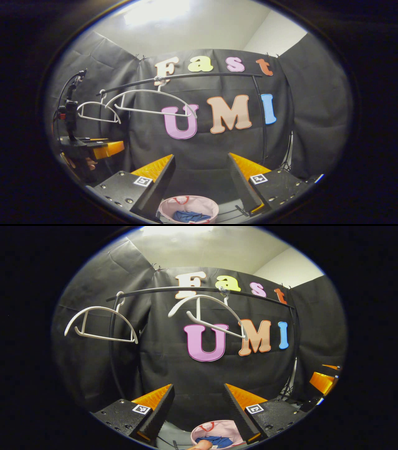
Prompt: What depth does the camera see the curved black rail near 202,74 at in cm?
Response: Around 42.2cm.

Prompt: What depth does the camera see the spot at pixel 270,167 at in cm?
Response: Around 63.6cm.

Prompt: What depth does the camera see the spot at pixel 211,60 at in cm?
Response: Around 86.2cm.

Prompt: What depth does the camera see the spot at pixel 221,41 at in cm?
Response: Around 99.4cm.

Prompt: What depth does the camera see the spot at pixel 185,66 at in cm?
Response: Around 85.5cm.

